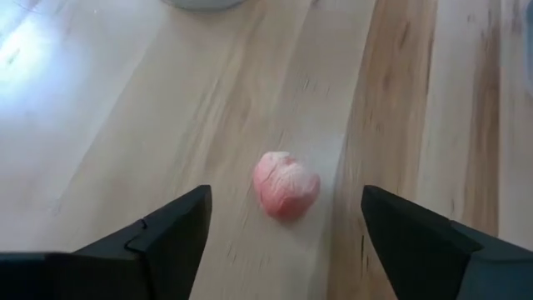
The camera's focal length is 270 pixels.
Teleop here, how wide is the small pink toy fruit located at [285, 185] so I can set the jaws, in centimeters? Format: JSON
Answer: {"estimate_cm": 3.1}
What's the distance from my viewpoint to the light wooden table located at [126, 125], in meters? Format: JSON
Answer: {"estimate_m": 0.154}
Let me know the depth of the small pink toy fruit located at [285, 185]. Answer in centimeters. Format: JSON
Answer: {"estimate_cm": 11.6}
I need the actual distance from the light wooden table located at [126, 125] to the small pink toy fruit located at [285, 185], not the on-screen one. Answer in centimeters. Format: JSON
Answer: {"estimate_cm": 10.1}
